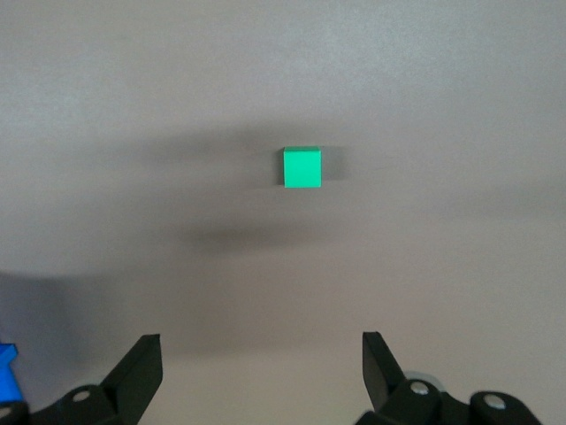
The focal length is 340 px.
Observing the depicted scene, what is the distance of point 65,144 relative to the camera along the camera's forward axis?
36.2 cm

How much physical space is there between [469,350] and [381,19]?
1.290 ft

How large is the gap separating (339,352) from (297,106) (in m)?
0.305

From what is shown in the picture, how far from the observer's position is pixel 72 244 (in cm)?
40.2

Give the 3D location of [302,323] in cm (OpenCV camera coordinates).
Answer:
(2.1, 13.6, 42.3)

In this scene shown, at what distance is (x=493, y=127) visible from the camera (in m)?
0.336

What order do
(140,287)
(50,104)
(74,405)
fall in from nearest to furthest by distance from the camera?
(74,405), (50,104), (140,287)

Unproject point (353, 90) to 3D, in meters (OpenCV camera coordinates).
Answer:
(0.066, -0.119, 0.331)

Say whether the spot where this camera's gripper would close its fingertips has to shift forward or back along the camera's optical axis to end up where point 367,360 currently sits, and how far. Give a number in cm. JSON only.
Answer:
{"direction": "back", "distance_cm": 2.2}

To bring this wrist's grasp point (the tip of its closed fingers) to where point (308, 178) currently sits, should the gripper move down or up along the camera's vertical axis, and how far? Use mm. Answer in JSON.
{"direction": "up", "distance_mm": 94}

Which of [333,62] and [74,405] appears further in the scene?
[333,62]

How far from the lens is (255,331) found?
43.1cm

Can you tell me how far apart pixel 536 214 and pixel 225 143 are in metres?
0.338

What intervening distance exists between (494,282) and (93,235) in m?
0.469

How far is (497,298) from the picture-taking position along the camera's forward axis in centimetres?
39.9

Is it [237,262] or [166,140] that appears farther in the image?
[237,262]

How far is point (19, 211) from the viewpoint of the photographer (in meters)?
0.391

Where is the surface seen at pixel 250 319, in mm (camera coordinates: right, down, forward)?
(-43, 131, 425)

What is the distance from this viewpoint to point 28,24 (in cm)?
32.4

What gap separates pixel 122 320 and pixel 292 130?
1.055ft

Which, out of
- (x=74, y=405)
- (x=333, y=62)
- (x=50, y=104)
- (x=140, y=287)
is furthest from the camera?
(x=140, y=287)

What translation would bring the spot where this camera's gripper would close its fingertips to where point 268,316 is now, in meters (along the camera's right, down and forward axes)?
(-0.010, 0.067, 0.259)

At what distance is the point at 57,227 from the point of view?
1.296 ft

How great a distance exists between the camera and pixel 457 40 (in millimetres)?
312

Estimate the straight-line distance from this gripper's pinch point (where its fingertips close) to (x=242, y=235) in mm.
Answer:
230

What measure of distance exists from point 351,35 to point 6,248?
0.457 metres

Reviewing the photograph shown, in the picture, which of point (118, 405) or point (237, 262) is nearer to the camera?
point (118, 405)
